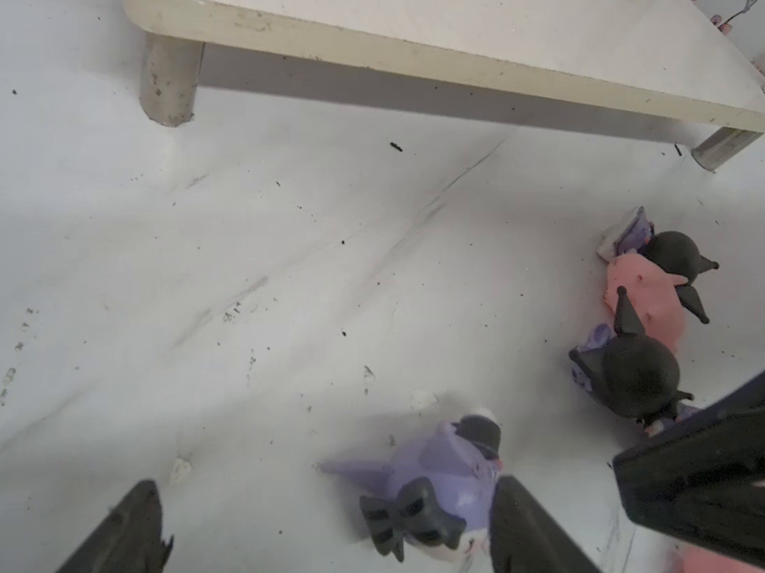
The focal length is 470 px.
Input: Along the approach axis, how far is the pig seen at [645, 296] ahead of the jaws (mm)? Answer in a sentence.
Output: The forward offset of the pig seen at [645, 296] from the gripper's fingertips along the approach axis is 139 millimeters.
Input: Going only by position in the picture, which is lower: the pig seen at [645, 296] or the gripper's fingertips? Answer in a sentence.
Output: In the picture, the gripper's fingertips appear lower than the pig seen at [645, 296].
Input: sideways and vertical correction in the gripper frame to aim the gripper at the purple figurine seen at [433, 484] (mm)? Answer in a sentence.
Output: In the gripper's frame, pointing the fingers straight at the purple figurine seen at [433, 484] calls for a shift of 31 millimeters right and 32 millimeters down.
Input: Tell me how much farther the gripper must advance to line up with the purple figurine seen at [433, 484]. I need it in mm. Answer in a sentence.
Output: The forward distance from the fingertips along the gripper's axis to the purple figurine seen at [433, 484] is 30 millimeters.
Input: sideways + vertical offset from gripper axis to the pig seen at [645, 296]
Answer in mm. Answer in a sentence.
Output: The alignment correction needed for the pig seen at [645, 296] in the gripper frame is 165 millimeters right and 45 millimeters down.
